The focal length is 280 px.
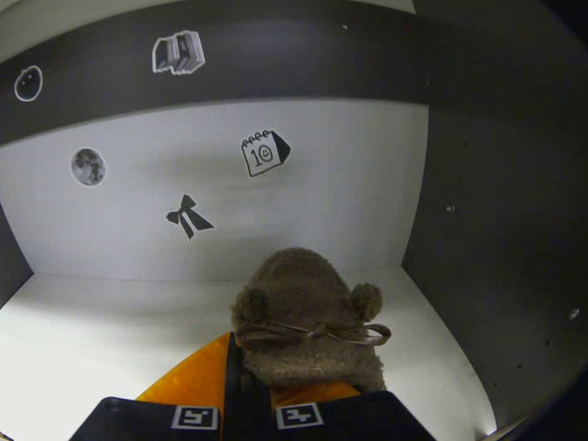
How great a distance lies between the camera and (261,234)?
0.894 feet

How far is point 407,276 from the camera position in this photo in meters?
0.307

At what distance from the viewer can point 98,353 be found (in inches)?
6.73

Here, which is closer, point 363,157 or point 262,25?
point 262,25

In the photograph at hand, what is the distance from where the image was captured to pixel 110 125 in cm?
19.1

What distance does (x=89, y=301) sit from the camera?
0.231 meters

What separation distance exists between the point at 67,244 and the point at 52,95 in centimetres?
20.0

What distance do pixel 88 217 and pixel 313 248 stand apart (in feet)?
0.824

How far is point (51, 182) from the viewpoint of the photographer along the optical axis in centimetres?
20.0

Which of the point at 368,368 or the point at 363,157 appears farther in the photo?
the point at 363,157

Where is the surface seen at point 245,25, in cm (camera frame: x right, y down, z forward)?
(-3.1, -19.1, 17.3)

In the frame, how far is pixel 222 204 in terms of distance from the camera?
24.9 centimetres

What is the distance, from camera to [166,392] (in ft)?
0.229

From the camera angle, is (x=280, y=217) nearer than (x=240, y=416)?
No

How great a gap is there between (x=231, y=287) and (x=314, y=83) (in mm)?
249

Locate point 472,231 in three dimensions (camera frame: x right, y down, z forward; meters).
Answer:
(0.158, 0.012, 0.198)

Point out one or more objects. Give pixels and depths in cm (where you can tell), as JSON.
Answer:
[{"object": "fuzzy brown shoe", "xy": [307, 315], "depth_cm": 12.8}, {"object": "white shelf", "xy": [96, 341], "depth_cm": 18.4}, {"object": "shoe cabinet", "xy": [484, 154]}]

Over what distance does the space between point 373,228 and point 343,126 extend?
12.8 cm
